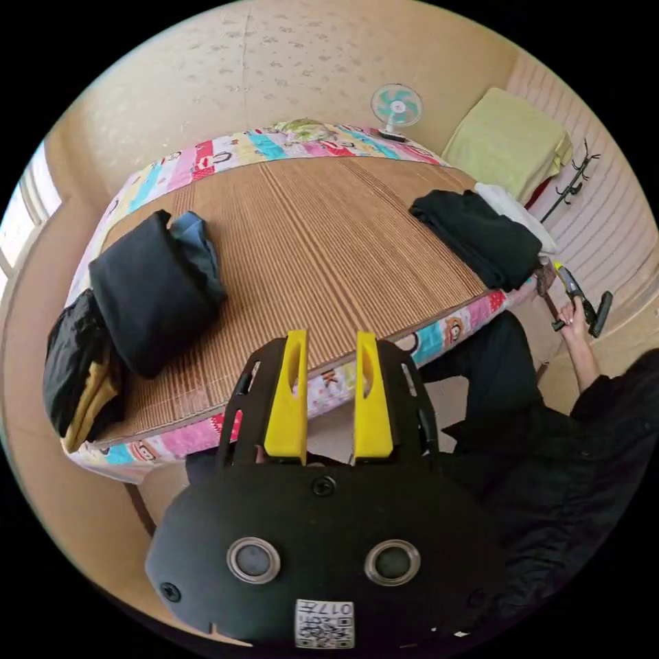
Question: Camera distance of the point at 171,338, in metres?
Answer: 0.262 metres.

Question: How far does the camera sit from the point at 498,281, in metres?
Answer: 0.436 metres.

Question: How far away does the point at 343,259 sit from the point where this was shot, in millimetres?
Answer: 428 millimetres.

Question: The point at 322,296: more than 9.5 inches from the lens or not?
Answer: Yes.

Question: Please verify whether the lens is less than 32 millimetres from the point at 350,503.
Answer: No.

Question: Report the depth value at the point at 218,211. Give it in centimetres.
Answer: 46.2 centimetres.

